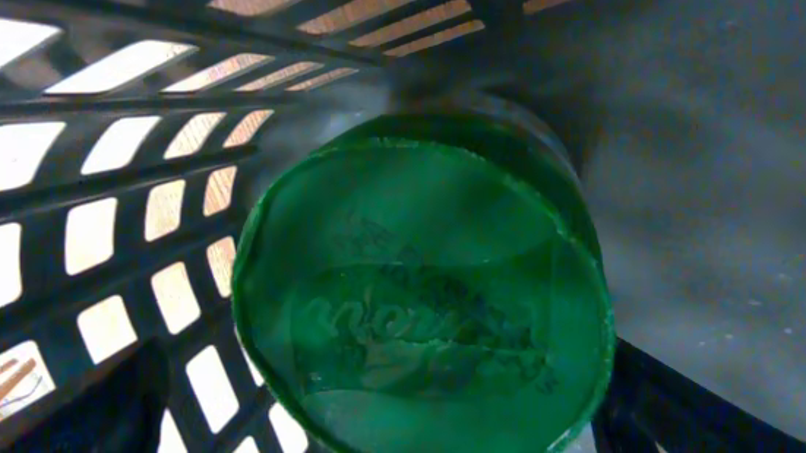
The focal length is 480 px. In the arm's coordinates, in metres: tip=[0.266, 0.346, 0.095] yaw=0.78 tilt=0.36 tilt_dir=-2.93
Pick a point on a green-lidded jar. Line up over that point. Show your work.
Green-lidded jar: pixel (422, 294)
Going straight down, the gripper lands at: (373, 358)
Gap right in the picture ≈ 0.011 m
Gap up in the picture ≈ 0.020 m
Picture right, in the arm's axes = (cos(yaw), sin(yaw)) = (cos(0.78), sin(0.78)) = (0.711, 0.703)
Picture up, in the arm's axes = (-sin(yaw), cos(yaw)) = (-0.703, 0.711)
Move = gap right × picture right + gap up × picture up = 0.011 × (0.711, 0.703) + 0.020 × (-0.703, 0.711) = (-0.006, 0.022) m
Target = tip + move = (0.266, 0.346) + (-0.006, 0.022) = (0.260, 0.368) m
Length of the move = √((-0.006)² + 0.022²) = 0.023 m
Lined up already (within 0.02 m)? 0.023 ≥ 0.02, so no
